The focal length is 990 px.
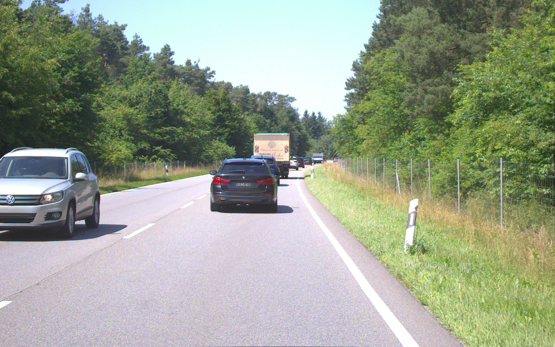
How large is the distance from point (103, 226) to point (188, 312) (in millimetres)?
11345

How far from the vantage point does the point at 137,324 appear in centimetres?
902

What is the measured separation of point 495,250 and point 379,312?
21.7 ft

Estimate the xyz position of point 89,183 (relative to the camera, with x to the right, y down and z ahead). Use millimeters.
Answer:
(-3654, 260, 19457)

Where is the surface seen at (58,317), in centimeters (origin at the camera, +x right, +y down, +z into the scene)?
(-203, 137, 923)

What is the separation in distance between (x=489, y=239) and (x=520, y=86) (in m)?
15.1

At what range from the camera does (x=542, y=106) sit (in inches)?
1167

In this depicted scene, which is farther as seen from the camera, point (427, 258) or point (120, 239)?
point (120, 239)

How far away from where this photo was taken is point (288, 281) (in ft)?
39.8

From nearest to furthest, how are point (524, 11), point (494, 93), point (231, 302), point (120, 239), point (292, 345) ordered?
point (292, 345), point (231, 302), point (120, 239), point (494, 93), point (524, 11)

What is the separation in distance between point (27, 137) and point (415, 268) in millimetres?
30778

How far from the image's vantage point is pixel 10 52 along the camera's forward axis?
40183 millimetres

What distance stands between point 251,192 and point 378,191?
11425 mm

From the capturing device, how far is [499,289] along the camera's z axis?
10.8 metres

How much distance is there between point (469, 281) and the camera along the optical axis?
11.3m

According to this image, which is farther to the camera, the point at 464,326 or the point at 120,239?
the point at 120,239

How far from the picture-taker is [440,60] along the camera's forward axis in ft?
184

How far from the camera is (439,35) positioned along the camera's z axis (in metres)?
60.9

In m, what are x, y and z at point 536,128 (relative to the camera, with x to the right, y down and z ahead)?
(7.19, -1.12, 27.29)

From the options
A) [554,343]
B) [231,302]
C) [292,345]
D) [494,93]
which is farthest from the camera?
[494,93]

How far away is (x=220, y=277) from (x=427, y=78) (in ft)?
147

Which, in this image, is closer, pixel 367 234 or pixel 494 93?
pixel 367 234

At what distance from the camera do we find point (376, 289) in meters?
11.4
